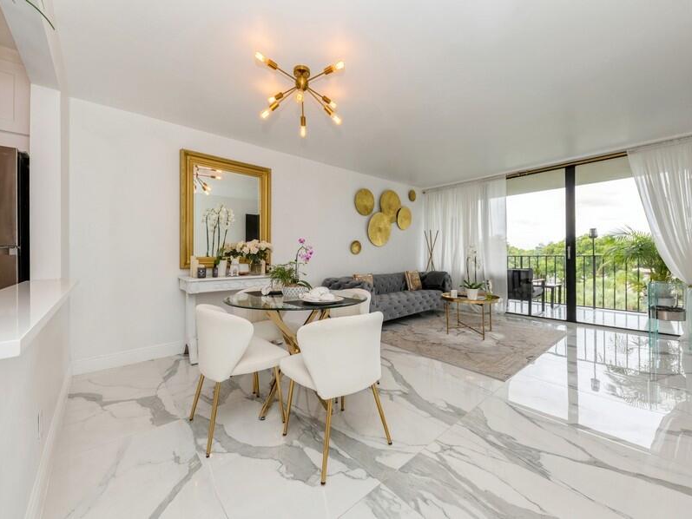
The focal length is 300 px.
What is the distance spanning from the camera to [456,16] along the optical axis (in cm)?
180

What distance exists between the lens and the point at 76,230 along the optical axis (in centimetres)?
275

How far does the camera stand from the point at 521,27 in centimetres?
189

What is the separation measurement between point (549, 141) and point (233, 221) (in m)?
3.98

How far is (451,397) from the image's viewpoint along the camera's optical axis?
2319 millimetres

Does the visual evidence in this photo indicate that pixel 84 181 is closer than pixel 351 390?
No

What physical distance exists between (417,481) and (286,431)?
0.81m

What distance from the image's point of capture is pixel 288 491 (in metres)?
1.42

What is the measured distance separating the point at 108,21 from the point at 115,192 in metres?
1.55

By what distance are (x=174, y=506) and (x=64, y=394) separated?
5.29 ft

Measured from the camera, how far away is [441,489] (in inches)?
56.3

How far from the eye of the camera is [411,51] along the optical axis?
2.10 metres

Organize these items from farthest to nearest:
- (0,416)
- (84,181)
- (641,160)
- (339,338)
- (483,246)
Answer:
(483,246), (641,160), (84,181), (339,338), (0,416)

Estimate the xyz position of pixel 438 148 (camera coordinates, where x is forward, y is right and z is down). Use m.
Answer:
(4.04, 1.24, -1.47)

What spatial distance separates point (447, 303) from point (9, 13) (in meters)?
4.60

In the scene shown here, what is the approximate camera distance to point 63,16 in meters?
1.82

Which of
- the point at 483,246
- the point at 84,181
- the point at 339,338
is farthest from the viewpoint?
the point at 483,246

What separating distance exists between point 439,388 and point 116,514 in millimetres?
2110

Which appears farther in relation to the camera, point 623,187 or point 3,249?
point 623,187

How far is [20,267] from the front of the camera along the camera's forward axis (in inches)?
76.6

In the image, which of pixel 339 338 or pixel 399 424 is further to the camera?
pixel 399 424

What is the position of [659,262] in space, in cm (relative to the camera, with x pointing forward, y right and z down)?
(389, 404, 4)

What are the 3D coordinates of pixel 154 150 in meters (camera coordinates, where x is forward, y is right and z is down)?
(3.14, -1.97, -1.12)
